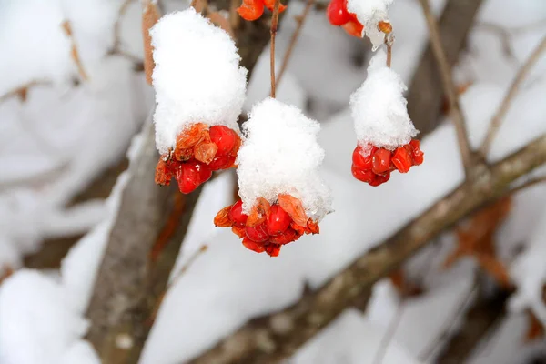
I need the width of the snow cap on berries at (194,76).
Roughly 0.020 m
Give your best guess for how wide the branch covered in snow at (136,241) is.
Roughly 0.023 m
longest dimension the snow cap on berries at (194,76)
Roughly 0.029 m
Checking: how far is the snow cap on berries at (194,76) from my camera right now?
Roughly 0.148 m
